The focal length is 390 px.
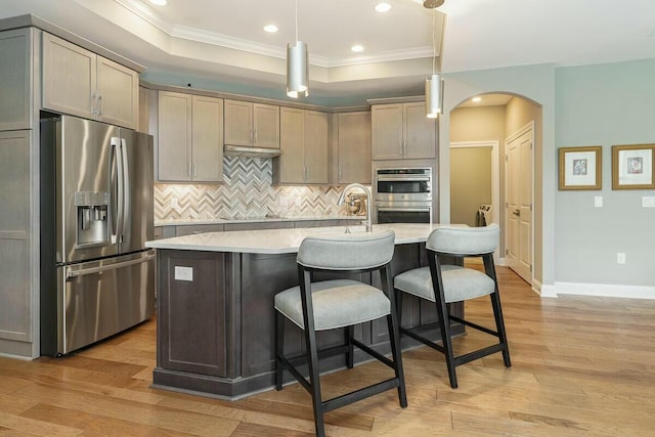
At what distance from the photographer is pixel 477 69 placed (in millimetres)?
4562

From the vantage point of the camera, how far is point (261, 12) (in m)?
3.68

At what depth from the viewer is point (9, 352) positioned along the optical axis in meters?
2.90

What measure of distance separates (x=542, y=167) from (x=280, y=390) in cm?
392

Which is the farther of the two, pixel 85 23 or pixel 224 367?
pixel 85 23

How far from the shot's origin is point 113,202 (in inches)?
124

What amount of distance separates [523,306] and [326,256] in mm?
3170

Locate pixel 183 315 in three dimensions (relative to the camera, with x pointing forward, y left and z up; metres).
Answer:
(2.33, 0.86, -0.58)

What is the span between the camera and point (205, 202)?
16.4 feet

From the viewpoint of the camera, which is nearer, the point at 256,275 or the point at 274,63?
the point at 256,275

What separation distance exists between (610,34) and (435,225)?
2.47 metres

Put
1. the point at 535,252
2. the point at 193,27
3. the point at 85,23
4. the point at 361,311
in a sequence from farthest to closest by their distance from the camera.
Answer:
1. the point at 535,252
2. the point at 193,27
3. the point at 85,23
4. the point at 361,311

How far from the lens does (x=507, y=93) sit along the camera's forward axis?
15.1 feet

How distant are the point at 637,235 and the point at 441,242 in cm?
347

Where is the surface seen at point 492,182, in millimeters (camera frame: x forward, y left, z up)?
(7074, -2996, 649)

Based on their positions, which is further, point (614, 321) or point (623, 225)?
point (623, 225)

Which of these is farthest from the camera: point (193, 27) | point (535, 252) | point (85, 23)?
point (535, 252)

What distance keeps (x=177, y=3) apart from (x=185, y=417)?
11.0ft

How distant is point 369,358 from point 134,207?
2.34 meters

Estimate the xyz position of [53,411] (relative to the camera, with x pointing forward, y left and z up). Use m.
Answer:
(2.12, 1.49, -1.05)

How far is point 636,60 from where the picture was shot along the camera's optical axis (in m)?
4.39

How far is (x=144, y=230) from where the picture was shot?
139 inches

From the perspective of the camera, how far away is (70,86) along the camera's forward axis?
2.99 meters
